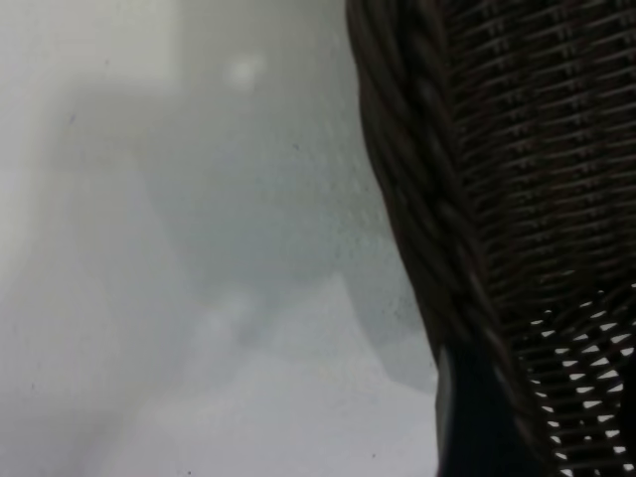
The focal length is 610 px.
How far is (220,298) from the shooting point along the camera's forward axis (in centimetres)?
22.8

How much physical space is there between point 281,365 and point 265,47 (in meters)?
0.12

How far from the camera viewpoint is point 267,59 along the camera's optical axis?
203 millimetres

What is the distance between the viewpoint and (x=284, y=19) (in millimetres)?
200

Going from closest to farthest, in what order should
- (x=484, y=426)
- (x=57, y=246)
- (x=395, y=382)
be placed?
(x=484, y=426) → (x=57, y=246) → (x=395, y=382)

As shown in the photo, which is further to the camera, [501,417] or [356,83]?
[356,83]

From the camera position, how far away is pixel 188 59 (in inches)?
7.83

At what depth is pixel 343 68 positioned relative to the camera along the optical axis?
0.21 metres

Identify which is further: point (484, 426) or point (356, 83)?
point (356, 83)

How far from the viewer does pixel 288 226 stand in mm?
223

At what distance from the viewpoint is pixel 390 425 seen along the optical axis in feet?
0.85

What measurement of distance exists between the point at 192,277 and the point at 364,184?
72 millimetres

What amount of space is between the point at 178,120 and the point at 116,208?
3.7 centimetres

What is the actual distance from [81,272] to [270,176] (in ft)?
0.24

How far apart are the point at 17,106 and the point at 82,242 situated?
0.05 metres

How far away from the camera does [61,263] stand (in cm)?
21.3

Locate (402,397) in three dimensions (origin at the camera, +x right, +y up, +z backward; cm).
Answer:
(3.3, -6.4, -25.6)

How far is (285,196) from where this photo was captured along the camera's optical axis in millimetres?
219

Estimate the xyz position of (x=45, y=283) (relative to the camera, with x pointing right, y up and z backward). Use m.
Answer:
(-0.097, -0.013, -0.214)

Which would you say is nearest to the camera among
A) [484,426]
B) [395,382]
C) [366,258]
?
[484,426]

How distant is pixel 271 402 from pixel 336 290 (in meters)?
0.05

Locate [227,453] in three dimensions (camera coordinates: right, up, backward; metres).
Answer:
(-0.040, -0.085, -0.249)

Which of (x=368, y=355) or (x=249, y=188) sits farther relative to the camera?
(x=368, y=355)
